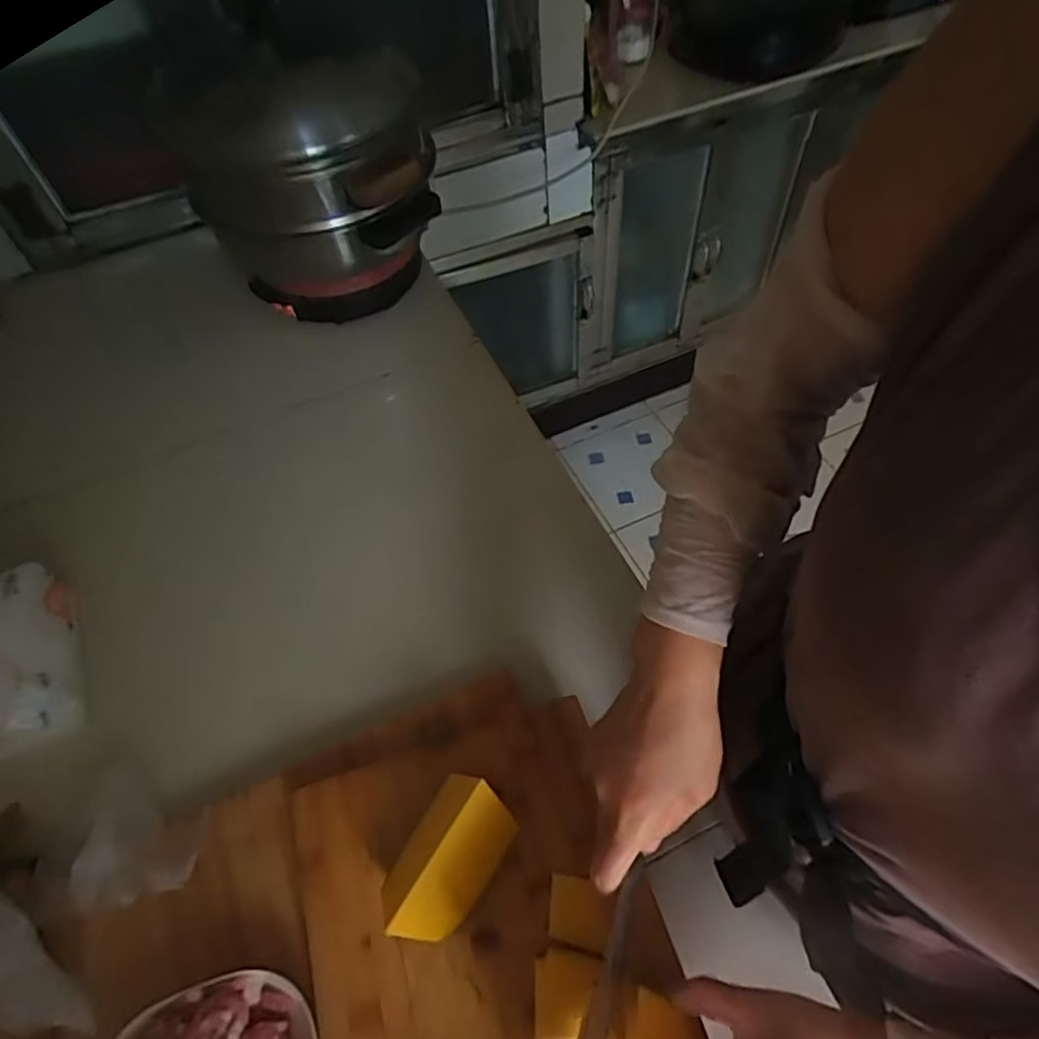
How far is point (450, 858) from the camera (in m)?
0.420
